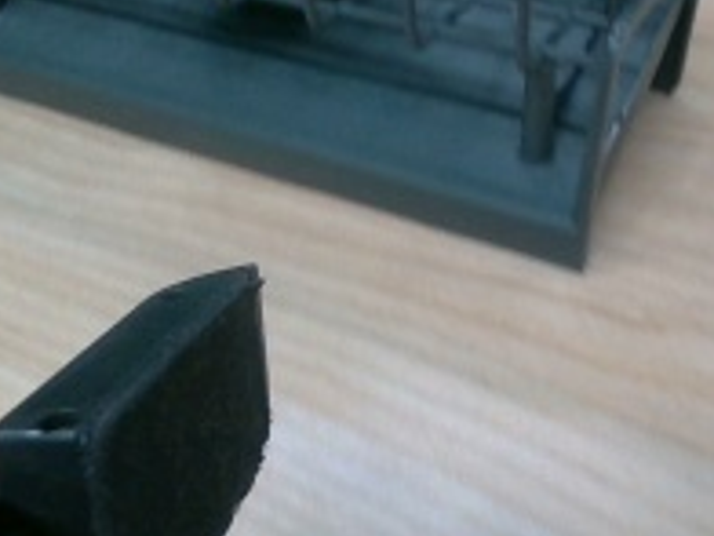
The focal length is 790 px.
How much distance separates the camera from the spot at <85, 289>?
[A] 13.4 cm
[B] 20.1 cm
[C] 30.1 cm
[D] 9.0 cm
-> B
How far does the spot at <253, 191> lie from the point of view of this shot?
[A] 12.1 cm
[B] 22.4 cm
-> B
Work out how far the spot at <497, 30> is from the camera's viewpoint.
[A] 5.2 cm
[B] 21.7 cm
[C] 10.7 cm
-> B
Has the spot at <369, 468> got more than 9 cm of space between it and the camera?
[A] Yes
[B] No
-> A
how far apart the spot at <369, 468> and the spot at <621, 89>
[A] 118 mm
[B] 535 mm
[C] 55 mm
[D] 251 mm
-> A
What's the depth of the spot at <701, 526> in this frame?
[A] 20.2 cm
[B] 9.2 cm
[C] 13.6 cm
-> C
